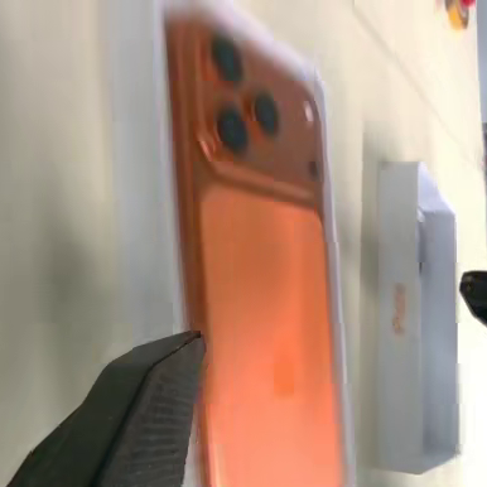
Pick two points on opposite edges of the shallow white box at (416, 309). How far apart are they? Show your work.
Actual span ≈ 18.6 cm
Edge pixels: (414, 163), (419, 472)
Apparent span = √((419 − 414)² + (472 − 163)²) = 309 px
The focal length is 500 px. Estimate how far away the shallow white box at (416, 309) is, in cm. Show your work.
Depth = focal length × actual span / apparent span = 500 × 18.6 / 309 = 30.1 cm
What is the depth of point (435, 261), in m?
0.372
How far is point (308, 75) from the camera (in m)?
0.225
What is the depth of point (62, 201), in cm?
12.4
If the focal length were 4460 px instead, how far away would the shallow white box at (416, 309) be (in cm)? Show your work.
Depth = focal length × actual span / apparent span = 4460 × 18.6 / 309 = 268.5 cm
